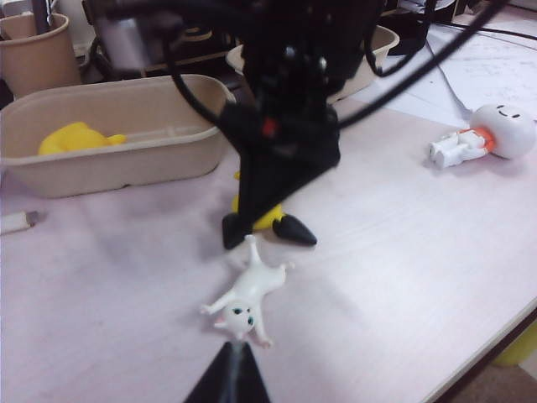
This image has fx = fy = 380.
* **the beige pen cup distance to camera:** 322 millimeters
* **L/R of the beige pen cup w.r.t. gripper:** left
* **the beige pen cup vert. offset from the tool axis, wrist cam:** up by 26 millimeters
